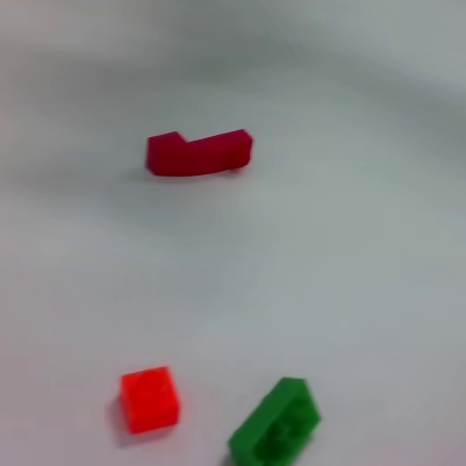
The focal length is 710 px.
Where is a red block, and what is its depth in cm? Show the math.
Pixel: (150, 401)
Edges: (143, 370), (156, 428)
Span in pixels = √((156 − 143)² + (428 − 370)²) = 59 px
Real span ≈ 1.8 cm
Distance = focal length × real span / span in pixels = 710 × 1.8 / 59 = 21.7 cm
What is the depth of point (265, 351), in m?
0.25
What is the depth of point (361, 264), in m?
0.29
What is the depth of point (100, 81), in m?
0.38
